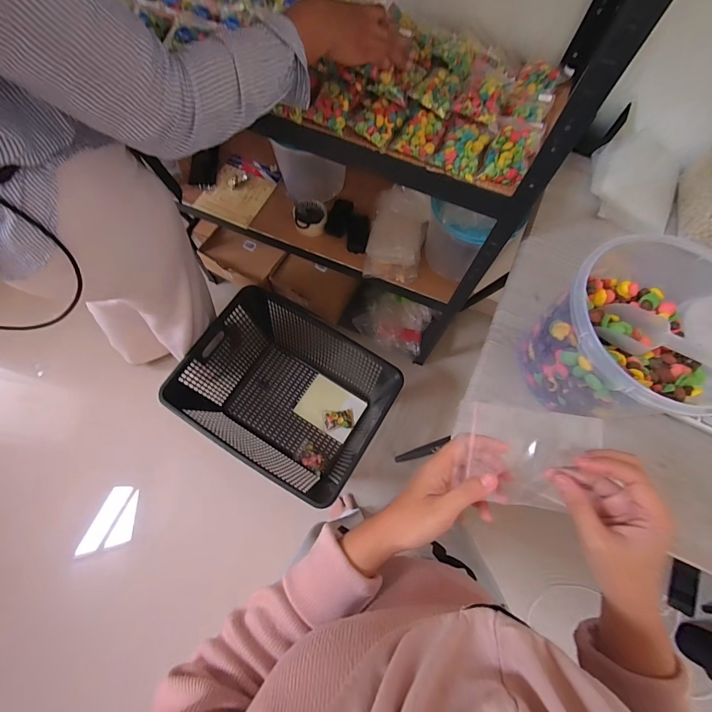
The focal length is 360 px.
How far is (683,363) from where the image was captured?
43.6cm

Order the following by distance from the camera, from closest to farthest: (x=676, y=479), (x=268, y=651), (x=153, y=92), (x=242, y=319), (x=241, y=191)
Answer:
(x=268, y=651) → (x=153, y=92) → (x=676, y=479) → (x=241, y=191) → (x=242, y=319)

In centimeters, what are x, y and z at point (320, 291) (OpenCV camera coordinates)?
(-12.3, -22.3, 123.9)

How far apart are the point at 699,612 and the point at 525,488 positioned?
145.6cm

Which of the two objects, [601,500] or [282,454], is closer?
[601,500]

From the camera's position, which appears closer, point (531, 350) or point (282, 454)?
point (531, 350)

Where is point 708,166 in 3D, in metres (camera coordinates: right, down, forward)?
(0.611, -0.328, 0.620)

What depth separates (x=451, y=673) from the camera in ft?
0.653

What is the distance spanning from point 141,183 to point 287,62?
292mm

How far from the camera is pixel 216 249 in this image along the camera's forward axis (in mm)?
1260

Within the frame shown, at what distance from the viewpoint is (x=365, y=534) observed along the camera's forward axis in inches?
11.68

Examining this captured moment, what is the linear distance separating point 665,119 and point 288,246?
2.713ft

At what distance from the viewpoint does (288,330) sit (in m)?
1.245

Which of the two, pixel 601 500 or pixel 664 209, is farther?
pixel 664 209

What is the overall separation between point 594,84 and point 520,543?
78.1cm

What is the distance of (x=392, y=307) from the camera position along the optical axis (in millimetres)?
1267

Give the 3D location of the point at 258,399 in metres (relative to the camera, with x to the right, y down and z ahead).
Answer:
(-0.360, 0.161, 1.314)

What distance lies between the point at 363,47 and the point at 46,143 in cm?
42.9

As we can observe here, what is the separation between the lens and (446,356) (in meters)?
1.481

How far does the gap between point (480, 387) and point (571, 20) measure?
629mm

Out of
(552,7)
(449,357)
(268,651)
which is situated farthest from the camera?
(449,357)

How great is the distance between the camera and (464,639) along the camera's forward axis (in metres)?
0.214

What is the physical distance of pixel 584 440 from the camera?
0.988 feet
